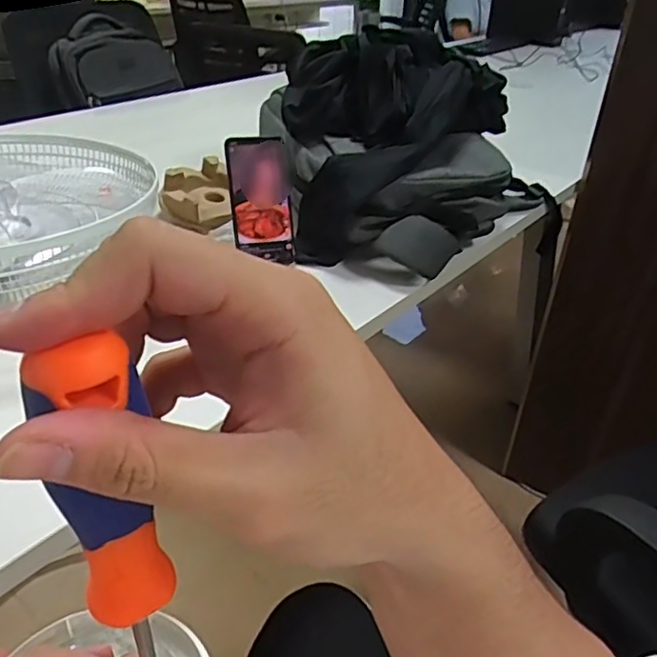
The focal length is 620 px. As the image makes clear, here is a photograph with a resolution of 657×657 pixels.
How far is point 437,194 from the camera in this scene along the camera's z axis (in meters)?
0.818

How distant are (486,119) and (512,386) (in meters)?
0.965

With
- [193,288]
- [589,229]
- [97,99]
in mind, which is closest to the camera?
[193,288]

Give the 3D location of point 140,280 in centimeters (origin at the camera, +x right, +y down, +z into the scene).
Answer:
(-4.7, -1.2, 15.7)

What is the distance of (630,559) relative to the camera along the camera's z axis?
24.15 inches

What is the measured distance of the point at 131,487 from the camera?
153mm

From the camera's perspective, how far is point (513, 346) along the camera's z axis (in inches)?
66.02

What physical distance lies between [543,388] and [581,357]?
6.15 inches

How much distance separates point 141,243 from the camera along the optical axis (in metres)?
0.156

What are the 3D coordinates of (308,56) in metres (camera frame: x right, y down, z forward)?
(-0.029, -0.401, 0.921)

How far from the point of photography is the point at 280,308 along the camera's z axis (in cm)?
16.6

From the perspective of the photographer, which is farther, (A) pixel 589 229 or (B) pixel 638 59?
(A) pixel 589 229

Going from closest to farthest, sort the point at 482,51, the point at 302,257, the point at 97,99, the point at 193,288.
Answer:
the point at 193,288 < the point at 302,257 < the point at 97,99 < the point at 482,51

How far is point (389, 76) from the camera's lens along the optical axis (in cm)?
85.1

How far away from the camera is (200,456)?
157 millimetres

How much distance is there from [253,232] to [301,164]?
0.467ft

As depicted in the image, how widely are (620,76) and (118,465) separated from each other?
44.78 inches

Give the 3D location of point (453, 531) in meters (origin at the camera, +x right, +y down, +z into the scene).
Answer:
(0.040, 0.065, 0.200)

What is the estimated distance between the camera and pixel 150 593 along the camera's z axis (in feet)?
0.672

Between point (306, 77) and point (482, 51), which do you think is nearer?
point (306, 77)

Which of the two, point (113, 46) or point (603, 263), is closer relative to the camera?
point (603, 263)

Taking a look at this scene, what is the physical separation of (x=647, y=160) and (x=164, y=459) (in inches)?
44.16

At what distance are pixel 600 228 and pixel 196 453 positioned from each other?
1187 millimetres
